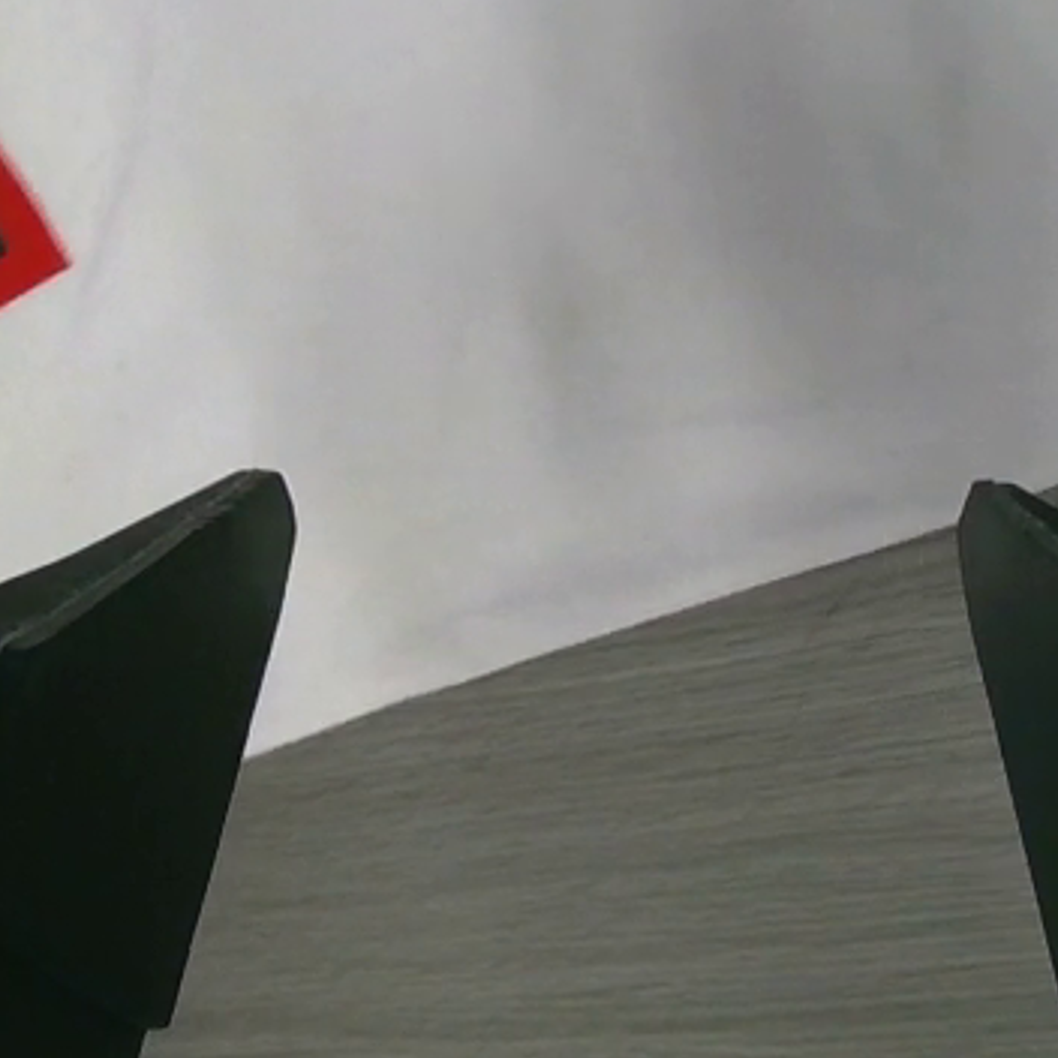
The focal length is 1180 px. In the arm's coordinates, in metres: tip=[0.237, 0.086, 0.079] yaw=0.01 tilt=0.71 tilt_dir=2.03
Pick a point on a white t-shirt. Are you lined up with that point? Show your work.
White t-shirt: pixel (644, 118)
Where the gripper would land, going straight down: (757, 387)
Error right in the image ≈ -0.021 m
Error up in the image ≈ 0.047 m
Image right, in the arm's axes = (cos(yaw), sin(yaw)) = (cos(0.01), sin(0.01)) = (1.000, 0.010)
Image up, in the arm's axes = (-sin(yaw), cos(yaw)) = (-0.010, 1.000)
Move = error right × image right + error up × image up = -0.021 × (1.000, 0.010) + 0.047 × (-0.010, 1.000) = (-0.021, 0.047) m
New position = tip + move = (0.237, 0.086) + (-0.021, 0.047) = (0.216, 0.133) m
Length of the move = √((-0.021)² + 0.047²) = 0.051 m
Lined up (within 0.02 m)? 0.051 ≥ 0.02, so no
